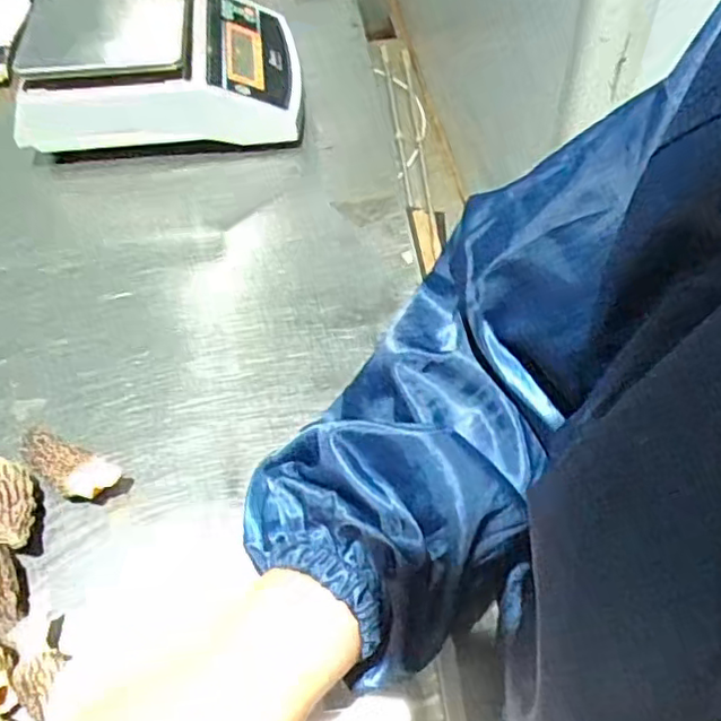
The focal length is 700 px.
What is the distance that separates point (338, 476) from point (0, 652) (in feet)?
0.71

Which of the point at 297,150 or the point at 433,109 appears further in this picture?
the point at 433,109

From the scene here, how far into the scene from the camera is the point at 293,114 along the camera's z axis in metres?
0.65

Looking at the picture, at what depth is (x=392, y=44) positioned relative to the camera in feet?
6.99

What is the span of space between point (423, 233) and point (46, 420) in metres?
1.16

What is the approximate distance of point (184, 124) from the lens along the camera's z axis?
2.118 ft

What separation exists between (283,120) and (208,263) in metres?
0.16

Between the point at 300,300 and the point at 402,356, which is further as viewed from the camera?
the point at 300,300

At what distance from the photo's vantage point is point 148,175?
661mm

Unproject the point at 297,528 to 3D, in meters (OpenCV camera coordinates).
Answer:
(-0.028, 0.076, 0.317)

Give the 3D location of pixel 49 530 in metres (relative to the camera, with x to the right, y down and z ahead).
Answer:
(-0.193, 0.106, 0.442)

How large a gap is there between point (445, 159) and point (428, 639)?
5.245 ft

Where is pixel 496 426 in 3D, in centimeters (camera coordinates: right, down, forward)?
(6.3, 3.1, 32.4)

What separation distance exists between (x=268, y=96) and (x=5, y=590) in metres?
0.46

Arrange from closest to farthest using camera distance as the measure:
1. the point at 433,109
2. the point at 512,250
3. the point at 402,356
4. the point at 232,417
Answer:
the point at 512,250
the point at 402,356
the point at 232,417
the point at 433,109

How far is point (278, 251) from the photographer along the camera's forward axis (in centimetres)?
59.3

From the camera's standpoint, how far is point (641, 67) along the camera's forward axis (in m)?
0.91

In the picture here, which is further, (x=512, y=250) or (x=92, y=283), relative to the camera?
(x=92, y=283)

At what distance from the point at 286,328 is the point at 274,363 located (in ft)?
0.12

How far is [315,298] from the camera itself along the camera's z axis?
0.56 m

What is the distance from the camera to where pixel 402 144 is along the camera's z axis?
66.22 inches

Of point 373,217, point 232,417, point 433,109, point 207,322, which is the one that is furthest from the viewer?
point 433,109

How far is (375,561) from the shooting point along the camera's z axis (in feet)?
0.97
